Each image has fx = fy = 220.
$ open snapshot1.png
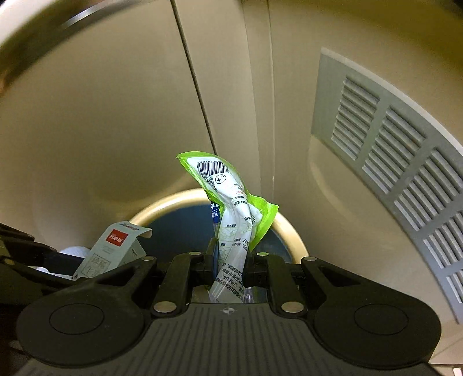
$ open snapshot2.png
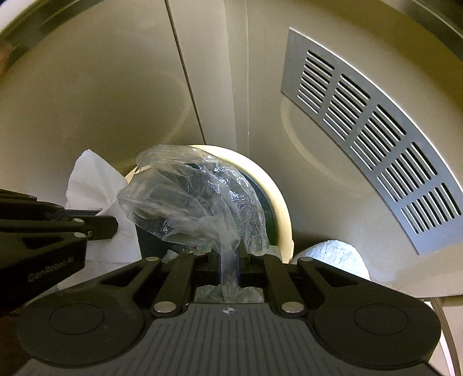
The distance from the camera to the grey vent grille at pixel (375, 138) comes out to 140 mm.
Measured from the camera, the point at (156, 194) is 139 mm away.
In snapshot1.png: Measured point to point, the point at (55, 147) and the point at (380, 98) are 301 mm apart.
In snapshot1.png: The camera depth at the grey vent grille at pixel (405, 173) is 110 mm.
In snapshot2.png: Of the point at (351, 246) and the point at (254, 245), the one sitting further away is the point at (351, 246).
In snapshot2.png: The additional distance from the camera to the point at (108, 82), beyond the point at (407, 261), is 32 mm.
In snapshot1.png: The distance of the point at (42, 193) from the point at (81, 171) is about 69 mm.
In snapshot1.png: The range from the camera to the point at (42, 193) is 206 mm.
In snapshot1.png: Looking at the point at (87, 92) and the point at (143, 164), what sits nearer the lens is the point at (87, 92).
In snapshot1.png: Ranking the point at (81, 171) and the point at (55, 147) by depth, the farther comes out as the point at (81, 171).
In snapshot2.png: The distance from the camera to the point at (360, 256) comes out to 241 mm.
